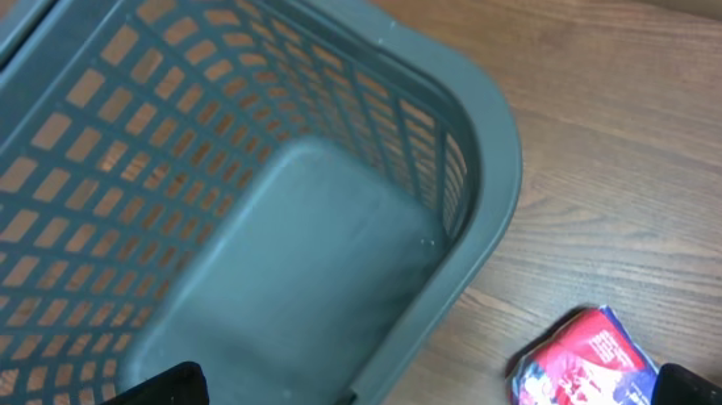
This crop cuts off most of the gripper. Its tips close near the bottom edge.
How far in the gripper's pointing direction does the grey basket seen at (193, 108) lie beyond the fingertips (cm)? 30.0cm.
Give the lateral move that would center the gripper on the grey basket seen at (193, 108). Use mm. 194mm left.
